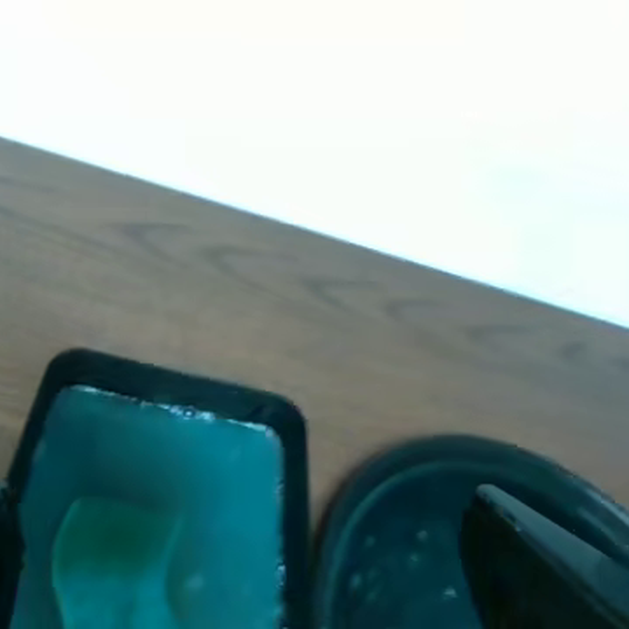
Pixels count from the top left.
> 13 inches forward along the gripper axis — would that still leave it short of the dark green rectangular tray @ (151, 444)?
no
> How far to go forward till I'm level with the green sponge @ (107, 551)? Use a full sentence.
The gripper's remaining advance to be level with the green sponge @ (107, 551) is 15.4 centimetres.
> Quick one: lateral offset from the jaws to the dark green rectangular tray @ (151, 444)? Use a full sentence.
The lateral move that lines the hand up with the dark green rectangular tray @ (151, 444) is 6.4 centimetres left.
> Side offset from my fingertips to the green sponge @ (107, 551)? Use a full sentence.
The lateral move that lines the hand up with the green sponge @ (107, 551) is 7.5 centimetres left.
